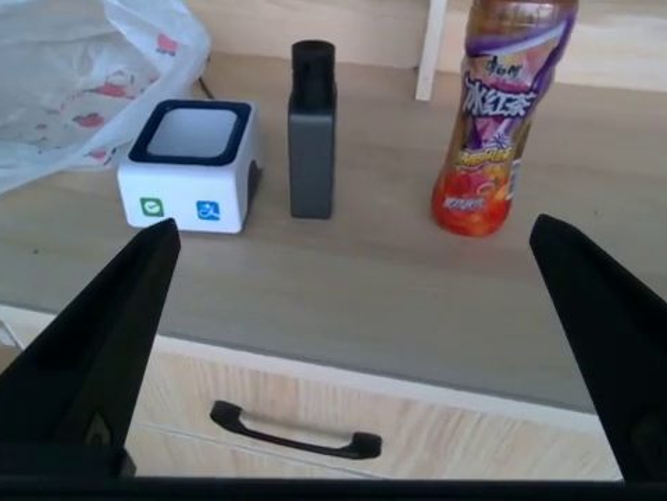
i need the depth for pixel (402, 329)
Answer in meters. 0.319
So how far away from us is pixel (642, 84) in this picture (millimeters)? 583
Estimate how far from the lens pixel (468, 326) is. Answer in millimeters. 321
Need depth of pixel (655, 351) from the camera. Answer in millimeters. 79
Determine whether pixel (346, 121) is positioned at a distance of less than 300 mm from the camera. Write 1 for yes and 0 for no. 0
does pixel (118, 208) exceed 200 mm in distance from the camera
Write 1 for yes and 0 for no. 1
